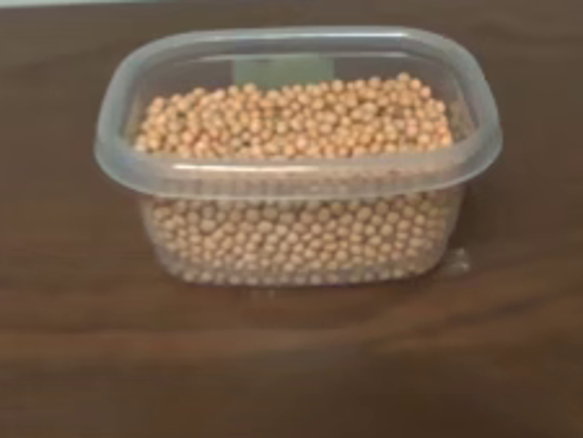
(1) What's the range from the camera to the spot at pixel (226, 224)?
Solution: 322 mm
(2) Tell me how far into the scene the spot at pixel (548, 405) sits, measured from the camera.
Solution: 302 mm
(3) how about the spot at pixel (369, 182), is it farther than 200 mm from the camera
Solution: yes
